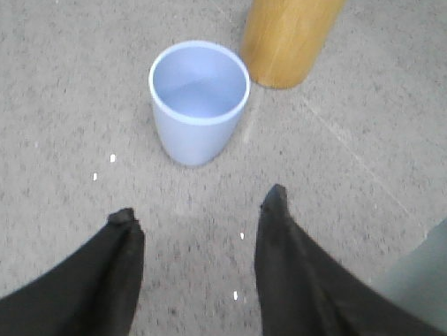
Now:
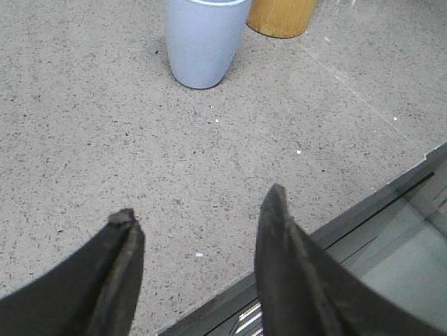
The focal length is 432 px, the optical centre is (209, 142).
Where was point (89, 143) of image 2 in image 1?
hidden
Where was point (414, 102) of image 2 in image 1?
[419, 164]
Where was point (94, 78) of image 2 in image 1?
[86, 161]
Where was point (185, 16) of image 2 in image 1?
[174, 126]
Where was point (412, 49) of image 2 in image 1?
[422, 91]
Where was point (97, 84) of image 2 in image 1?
[89, 169]
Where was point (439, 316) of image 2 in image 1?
[439, 277]
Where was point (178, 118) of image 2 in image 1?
[174, 207]
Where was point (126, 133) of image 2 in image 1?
hidden
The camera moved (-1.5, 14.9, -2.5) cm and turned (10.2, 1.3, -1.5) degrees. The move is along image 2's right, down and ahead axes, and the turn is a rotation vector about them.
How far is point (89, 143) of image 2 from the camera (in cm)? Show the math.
Match in image 1: hidden, so can't triangulate
Depth ≈ 37.2 cm
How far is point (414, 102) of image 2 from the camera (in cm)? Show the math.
Match in image 1: (419, 164)
Lens distortion: small
Corrected for the turn = (419, 164) rotated by (-10.2, -1.3, 1.5) degrees = (411, 248)
Shift in y = 248 - 102 = 146 px
Pixels from centre = 248 - 142 = 106 px
Depth = (focal length × move down - pixels from centre × move ahead) / shift = (432 × 14.9 - 106 × (-2.5)) / 146 = (6436.8 - (-265)) / 146 = 6701.8 / 146 = 45.9 cm
